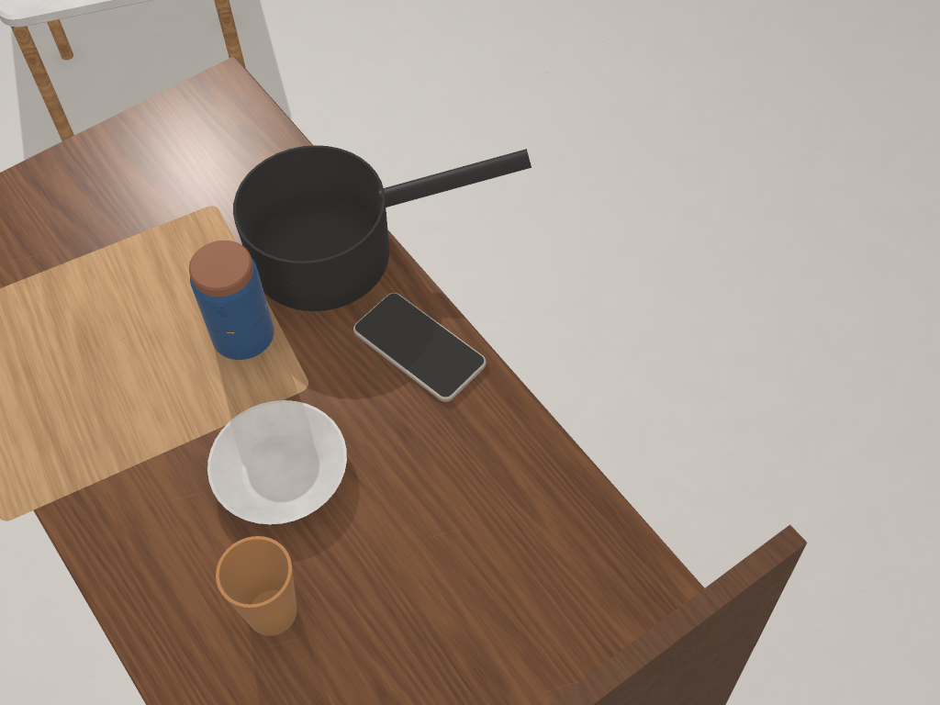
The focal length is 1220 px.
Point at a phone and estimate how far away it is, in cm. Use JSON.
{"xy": [419, 346], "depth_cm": 136.1}
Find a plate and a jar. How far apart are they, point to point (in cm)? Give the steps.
Plate: pixel (276, 462), depth: about 129.2 cm
Jar: pixel (231, 299), depth: about 126.8 cm
Difference across the image: about 17.6 cm
Depth difference = 129.2 - 126.8 = 2.4 cm
Total distance = sqrt(difference across the image^2 + depth difference^2) = sqrt(17.6^2 + 2.4^2) = 17.8 cm
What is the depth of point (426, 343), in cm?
136.3
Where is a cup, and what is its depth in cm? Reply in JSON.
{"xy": [258, 582], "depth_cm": 119.7}
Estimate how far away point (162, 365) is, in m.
1.366
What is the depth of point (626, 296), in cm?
244.7
